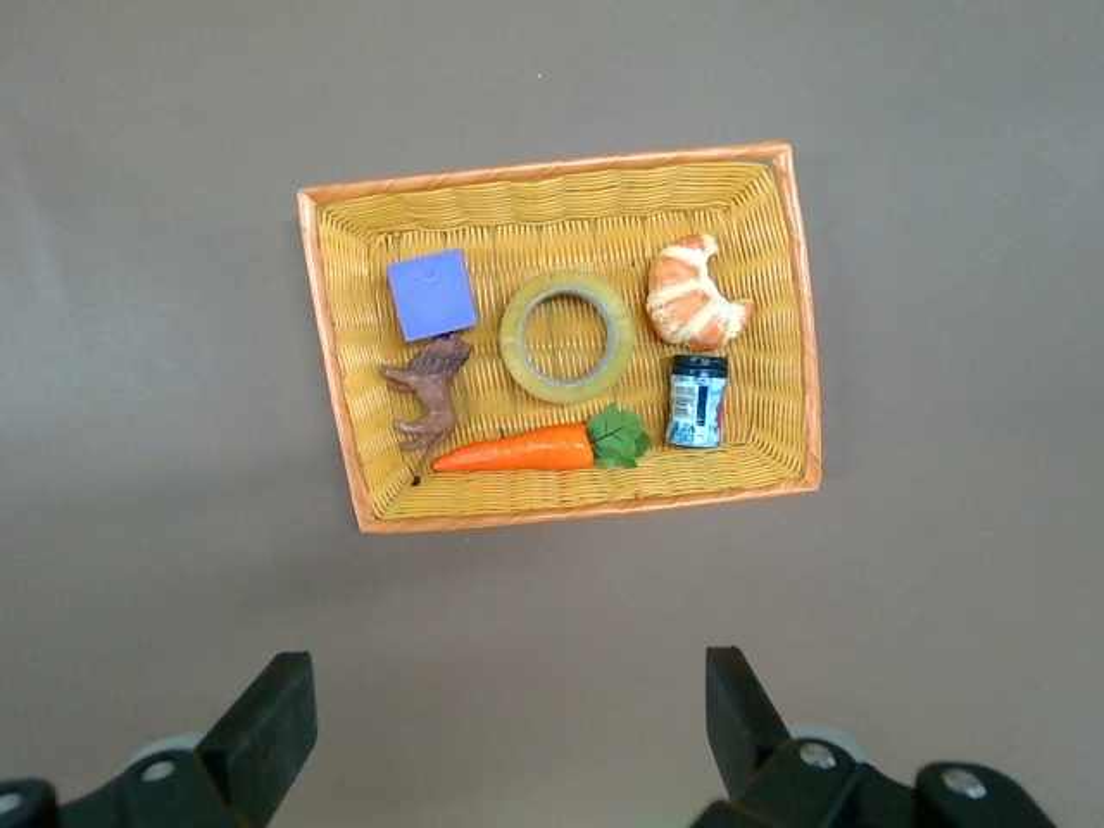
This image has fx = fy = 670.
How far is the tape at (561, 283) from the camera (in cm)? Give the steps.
Actual size ≈ 11.6 cm
Opposite edges: (520, 384), (614, 290)
Size in the image = sqrt((614 - 520)^2 + (384 - 290)^2) = 133 px
Depth = focal length * actual size / size in the image = 670 * 11.6 / 133 = 58.4 cm
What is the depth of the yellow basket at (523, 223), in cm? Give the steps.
Actual size ≈ 39.9 cm
Opposite edges: (326, 365), (813, 313)
Size in the image = sqrt((813 - 326)^2 + (365 - 313)^2) = 490 px
Depth = focal length * actual size / size in the image = 670 * 39.9 / 490 = 54.6 cm
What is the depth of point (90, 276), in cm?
58.6
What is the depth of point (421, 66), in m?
0.566
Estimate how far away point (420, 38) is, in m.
0.563
